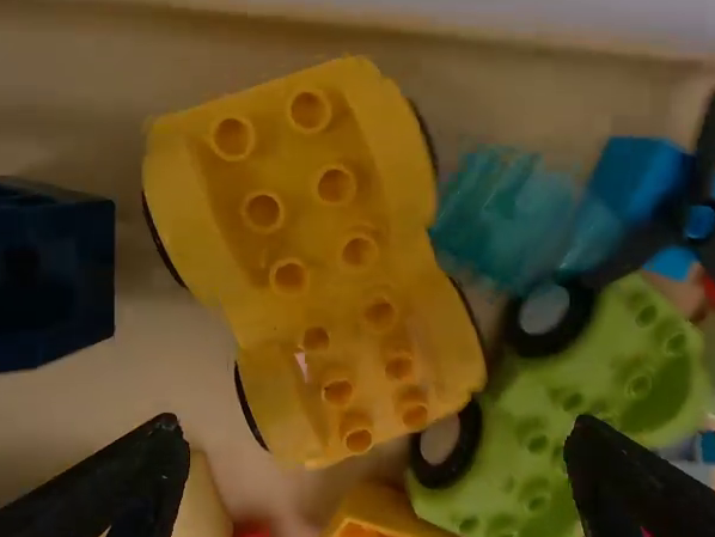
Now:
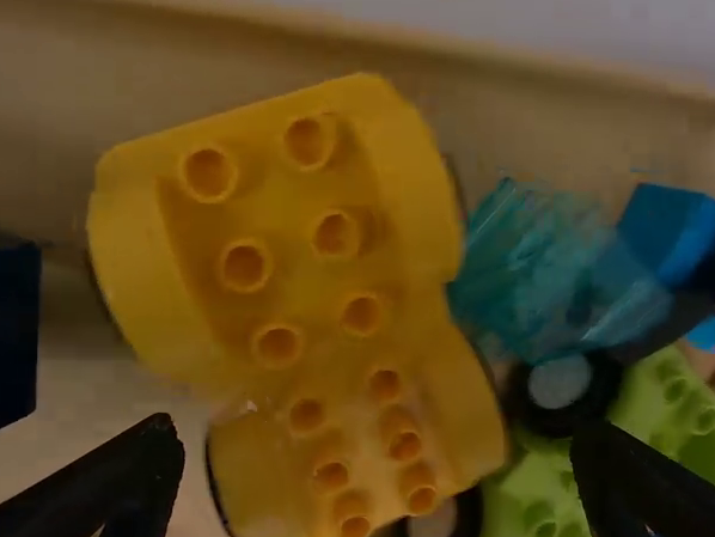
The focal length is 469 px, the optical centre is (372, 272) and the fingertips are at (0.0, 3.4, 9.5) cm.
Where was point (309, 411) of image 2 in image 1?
[318, 336]
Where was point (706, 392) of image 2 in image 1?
[676, 320]
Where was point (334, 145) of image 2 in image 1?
[330, 112]
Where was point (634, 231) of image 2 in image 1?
[604, 180]
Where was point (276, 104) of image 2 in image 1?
[283, 81]
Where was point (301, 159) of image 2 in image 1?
[305, 124]
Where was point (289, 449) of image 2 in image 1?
[303, 368]
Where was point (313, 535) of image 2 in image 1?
[328, 445]
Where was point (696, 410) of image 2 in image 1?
[668, 335]
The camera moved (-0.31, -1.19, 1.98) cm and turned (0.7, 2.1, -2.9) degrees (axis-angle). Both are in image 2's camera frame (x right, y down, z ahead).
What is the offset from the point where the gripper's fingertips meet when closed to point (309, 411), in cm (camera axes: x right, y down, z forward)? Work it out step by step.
In image 1: (318, 336)
Lens distortion: small
Corrected for the turn = (318, 336) rotated by (-0.7, -2.1, 2.9) degrees = (297, 339)
Disparity in y = 339 - 411 = -72 px
Pixels from centre = 339 - 272 = 67 px
Depth = (focal length * move down - pixels from centre * move ahead) / disparity = (469 * (-1.19) - 67 * 1.98) / (-72) = (-558.11 - 132.66) / (-72) = -690.77 / (-72) = 9.6 cm
Right of the camera = (x - centre x) * depth / focal length = (309 - 372) * 9.6 / 469 = -1.3 cm
Down from the camera = (y - centre y) * depth / focal length = (411 - 272) * 9.6 / 469 = 2.8 cm
Offset = (right, down, depth) - fingertips = (-1.3, 2.8, 9.6) - (0.0, 3.4, 9.5) = (-1.3, -0.6, 0.1) cm
If I closed now, would that point be between the fingertips? yes
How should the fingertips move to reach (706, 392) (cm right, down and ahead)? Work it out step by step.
In image 1: (676, 320)
Lens distortion: small
Corrected for the turn = (676, 320) rotated by (-0.7, -2.1, 2.9) degrees = (650, 339)
Disparity in x = 650 - 706 = -56 px
Pixels from centre = 650 - 372 = 278 px
Depth = (focal length * move right - pixels from centre * move ahead) / disparity = (469 * (-0.31) - 278 * 1.98) / (-56) = (-145.39 - 550.44) / (-56) = -695.83 / (-56) = 12.4 cm
Right of the camera ~ 9.0 cm
Down from the camera ~ 3.2 cm
Offset = (right, down, depth) - fingertips = (9.0, 3.2, 12.4) - (0.0, 3.4, 9.5) = (9.0, -0.2, 2.9) cm
If I closed now, would that point be between the fingertips? no
